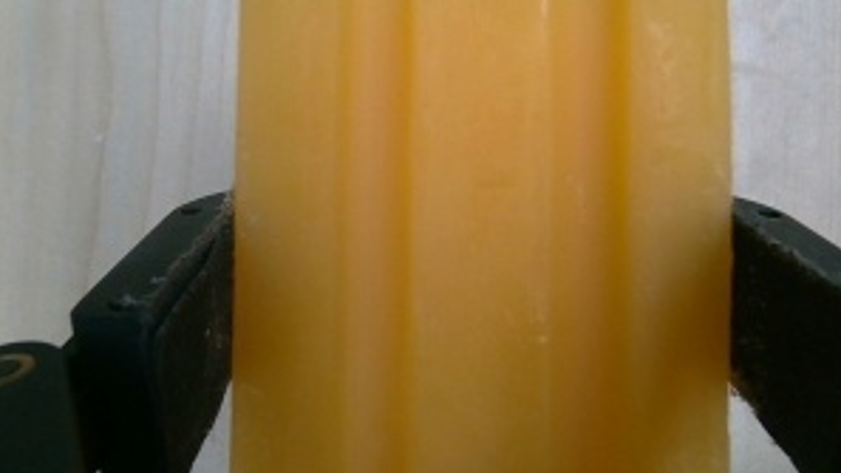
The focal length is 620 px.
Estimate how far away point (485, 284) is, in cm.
7.4
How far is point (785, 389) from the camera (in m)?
0.08
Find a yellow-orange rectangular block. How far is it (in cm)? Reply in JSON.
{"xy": [479, 344], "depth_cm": 7.4}
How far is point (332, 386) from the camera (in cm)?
7.5
